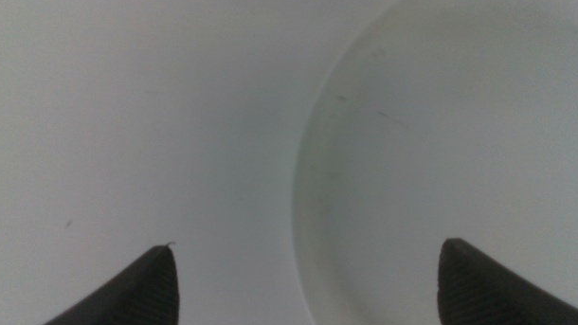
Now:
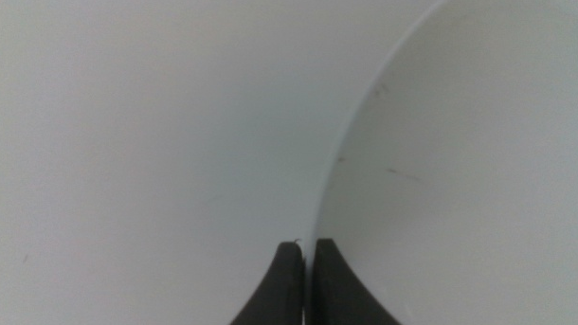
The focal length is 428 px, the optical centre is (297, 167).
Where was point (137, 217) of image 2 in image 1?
[218, 180]
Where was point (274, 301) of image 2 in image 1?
on the gripper
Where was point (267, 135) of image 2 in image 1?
[387, 89]
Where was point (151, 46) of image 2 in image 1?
out of view
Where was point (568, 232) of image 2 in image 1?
out of view
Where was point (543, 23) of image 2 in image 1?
out of view
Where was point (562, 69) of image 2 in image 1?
out of view
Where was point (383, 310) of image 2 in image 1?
on the gripper
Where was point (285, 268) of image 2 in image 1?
on the gripper
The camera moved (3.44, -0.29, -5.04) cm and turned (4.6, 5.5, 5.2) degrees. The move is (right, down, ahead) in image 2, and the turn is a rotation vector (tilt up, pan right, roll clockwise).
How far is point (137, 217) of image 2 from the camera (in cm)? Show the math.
Match in image 1: (218, 180)
Lens distortion: small
Without the rotation = (218, 180) rotated by (-4.6, -5.5, -5.2) degrees = (177, 224)
Disparity in x = 177 - 137 = 40 px
Pixels from centre = 177 - 297 = -120 px
Depth = (focal length × move right - pixels from centre × move ahead) / disparity = (428 × 3.44 - (-120) × (-5.04)) / 40 = (1472.32 - 604.8) / 40 = 867.52 / 40 = 21.7 cm
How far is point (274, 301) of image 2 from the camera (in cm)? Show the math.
Match in image 1: it moves with the camera, so can't triangulate
Depth ≈ 8.5 cm
